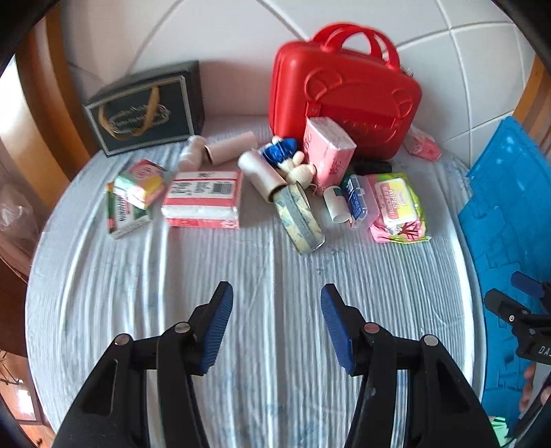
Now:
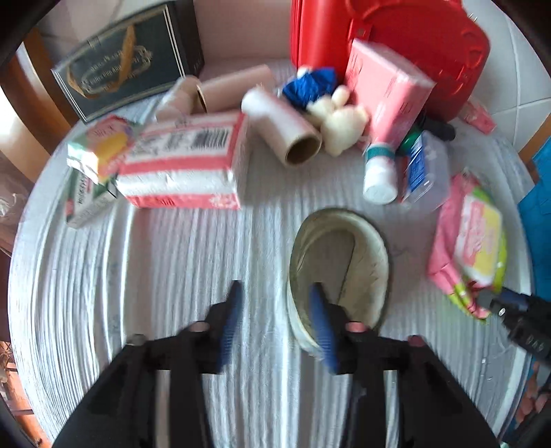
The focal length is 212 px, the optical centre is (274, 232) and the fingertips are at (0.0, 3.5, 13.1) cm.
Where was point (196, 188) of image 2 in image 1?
[214, 216]
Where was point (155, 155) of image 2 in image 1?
[189, 195]
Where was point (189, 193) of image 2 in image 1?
[209, 219]
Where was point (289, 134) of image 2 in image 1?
[269, 184]
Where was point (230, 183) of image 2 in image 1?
[234, 214]
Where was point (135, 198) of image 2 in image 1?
[172, 220]
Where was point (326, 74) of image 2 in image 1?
[289, 143]
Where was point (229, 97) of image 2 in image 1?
[228, 155]
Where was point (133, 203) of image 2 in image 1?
[169, 222]
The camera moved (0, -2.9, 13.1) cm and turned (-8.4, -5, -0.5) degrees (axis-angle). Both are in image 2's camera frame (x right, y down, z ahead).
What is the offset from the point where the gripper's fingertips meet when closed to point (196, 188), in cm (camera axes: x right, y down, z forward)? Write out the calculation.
Same point in image 1: (214, 216)
Lens distortion: small
Corrected for the turn = (214, 216) rotated by (8.4, 5, 0.5) degrees = (233, 184)
Shift in x = 233 - 196 = 37 px
Pixels from centre = 233 - 274 = -41 px
Depth = (focal length * move right - pixels from centre * move ahead) / shift = (212 * 0 - (-41) * 13.1) / 37 = (0 - (-537.1)) / 37 = 537.1 / 37 = 14.5 cm
Right of the camera ≈ -5.8 cm
Down from the camera ≈ -3.2 cm
From the fingertips = (right, down, depth) - fingertips = (-5.8, -3.2, 14.5) - (0.0, 3.5, 13.1) = (-5.8, -6.7, 1.4) cm
Between the fingers? no
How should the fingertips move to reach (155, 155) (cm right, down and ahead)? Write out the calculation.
Same point in image 1: (189, 195)
Lens distortion: too large to triangulate
Depth by eye ≈ 14.3 cm
Right of the camera ≈ -9.6 cm
Down from the camera ≈ -6.1 cm
From the fingertips = (right, down, depth) - fingertips = (-9.6, -6.1, 14.3) - (0.0, 3.5, 13.1) = (-9.6, -9.6, 1.2) cm
Between the fingers? no
